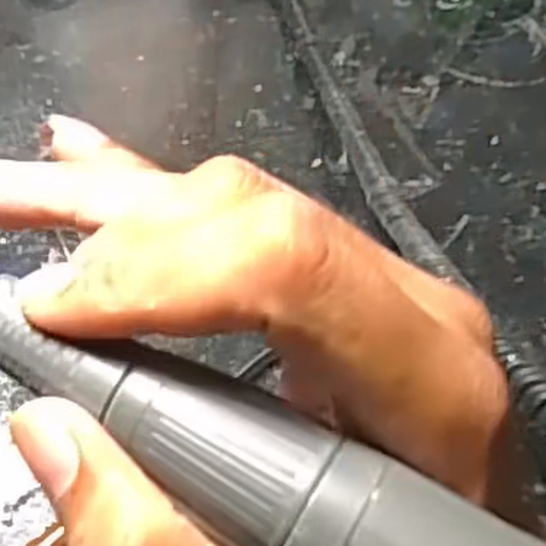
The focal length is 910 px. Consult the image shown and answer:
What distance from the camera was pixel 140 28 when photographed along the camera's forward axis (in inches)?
19.03

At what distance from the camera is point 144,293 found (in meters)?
0.144

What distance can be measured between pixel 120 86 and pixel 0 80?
0.205 feet

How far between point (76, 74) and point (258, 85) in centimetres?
9.3

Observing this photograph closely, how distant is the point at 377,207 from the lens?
0.349m

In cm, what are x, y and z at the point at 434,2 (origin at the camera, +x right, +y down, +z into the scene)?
(8.3, -14.3, 50.4)

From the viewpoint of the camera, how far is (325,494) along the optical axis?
0.144 metres

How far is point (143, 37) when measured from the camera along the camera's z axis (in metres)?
0.478

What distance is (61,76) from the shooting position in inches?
17.85

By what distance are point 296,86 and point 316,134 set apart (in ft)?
0.120

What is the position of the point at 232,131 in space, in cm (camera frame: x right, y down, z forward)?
(-2.0, -6.7, 43.4)

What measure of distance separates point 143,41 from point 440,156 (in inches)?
6.50

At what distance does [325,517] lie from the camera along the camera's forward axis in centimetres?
14.3

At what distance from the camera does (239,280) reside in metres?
0.137

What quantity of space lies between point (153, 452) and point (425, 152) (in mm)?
305

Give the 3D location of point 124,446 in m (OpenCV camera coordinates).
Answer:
(-0.025, 0.030, 0.152)

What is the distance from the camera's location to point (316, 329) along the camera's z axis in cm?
14.1
